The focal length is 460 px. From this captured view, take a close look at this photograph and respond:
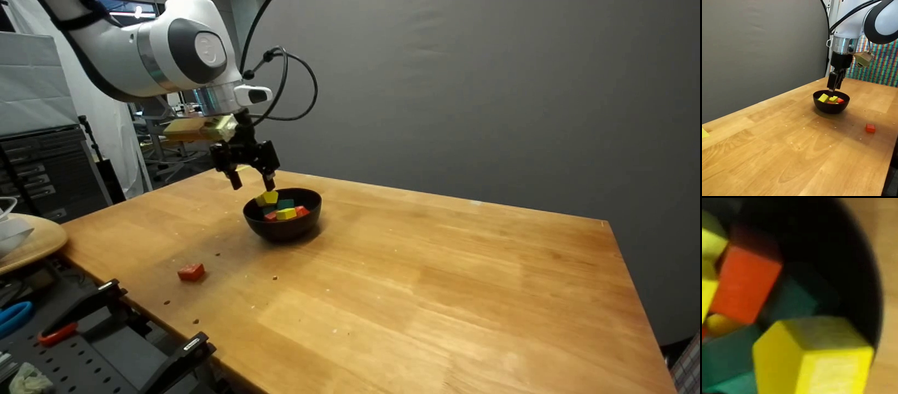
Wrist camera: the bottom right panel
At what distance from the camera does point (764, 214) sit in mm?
245

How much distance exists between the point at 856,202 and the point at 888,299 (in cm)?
6.4

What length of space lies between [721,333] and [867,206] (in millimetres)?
105

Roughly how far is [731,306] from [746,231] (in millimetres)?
41

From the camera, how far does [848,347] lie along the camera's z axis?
0.20 metres

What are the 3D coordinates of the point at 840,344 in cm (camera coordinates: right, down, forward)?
(1.7, 2.1, 20.2)

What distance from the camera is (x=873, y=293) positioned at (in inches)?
8.10

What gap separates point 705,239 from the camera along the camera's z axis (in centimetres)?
21.8

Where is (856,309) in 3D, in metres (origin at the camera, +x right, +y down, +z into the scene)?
(0.026, 0.006, 0.225)

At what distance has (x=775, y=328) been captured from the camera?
206 mm

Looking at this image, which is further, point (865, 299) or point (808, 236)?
point (808, 236)

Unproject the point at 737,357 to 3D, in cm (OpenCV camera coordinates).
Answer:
(-3.2, 3.1, 23.2)

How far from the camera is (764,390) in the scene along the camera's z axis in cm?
21.2

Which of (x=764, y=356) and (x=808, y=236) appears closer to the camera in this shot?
(x=764, y=356)

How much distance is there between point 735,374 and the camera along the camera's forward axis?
224 millimetres

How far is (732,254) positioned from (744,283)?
0.053 feet

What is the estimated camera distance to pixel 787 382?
197mm

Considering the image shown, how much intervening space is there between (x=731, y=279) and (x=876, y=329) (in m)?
0.07

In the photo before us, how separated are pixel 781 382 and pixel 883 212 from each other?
0.11 meters

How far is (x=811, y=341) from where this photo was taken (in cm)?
19.7
